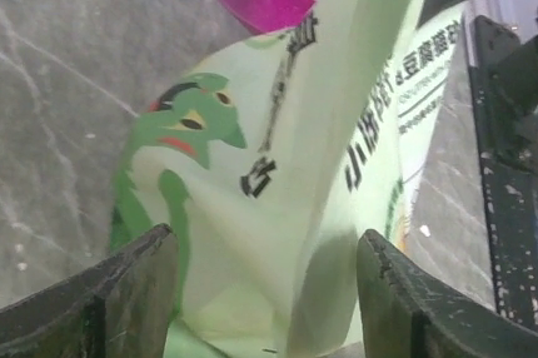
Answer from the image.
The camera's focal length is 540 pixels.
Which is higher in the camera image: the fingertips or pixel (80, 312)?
The fingertips are higher in the camera image.

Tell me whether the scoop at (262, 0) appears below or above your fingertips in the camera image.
In the camera image, the scoop at (262, 0) is above the fingertips.

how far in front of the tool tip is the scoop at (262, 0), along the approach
Still 28.2 cm.

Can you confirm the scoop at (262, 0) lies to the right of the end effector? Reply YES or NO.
NO

